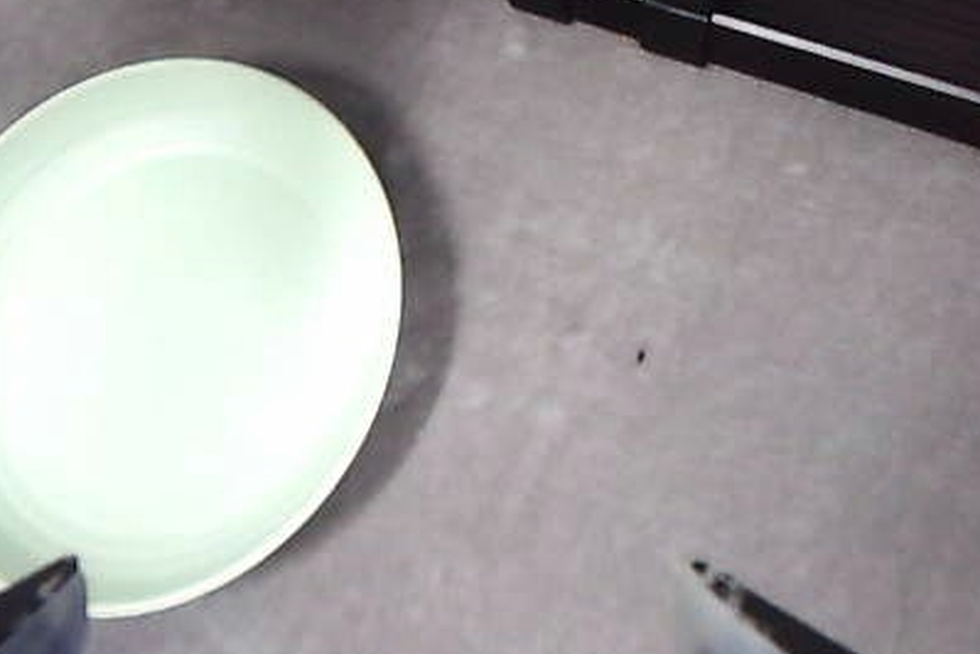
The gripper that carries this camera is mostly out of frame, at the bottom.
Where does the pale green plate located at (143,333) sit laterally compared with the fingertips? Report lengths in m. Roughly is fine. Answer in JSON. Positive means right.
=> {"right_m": -0.09}
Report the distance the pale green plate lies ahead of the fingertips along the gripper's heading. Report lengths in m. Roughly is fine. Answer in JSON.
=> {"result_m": 0.28}
